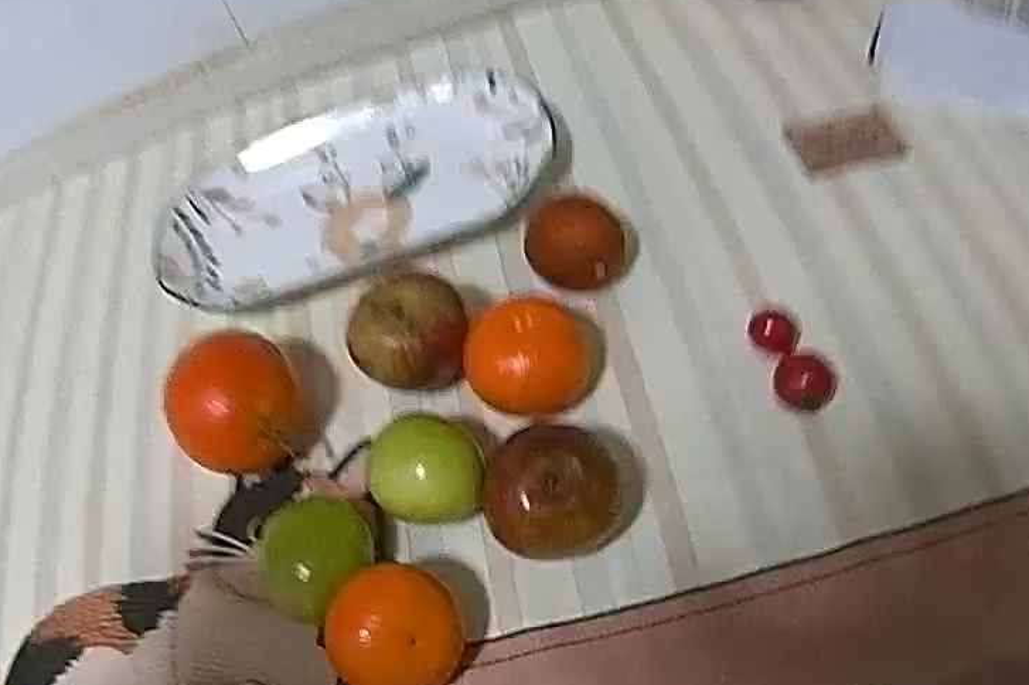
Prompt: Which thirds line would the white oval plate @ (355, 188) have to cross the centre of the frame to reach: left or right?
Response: right

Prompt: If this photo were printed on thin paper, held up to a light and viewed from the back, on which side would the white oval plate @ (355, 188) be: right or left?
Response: right

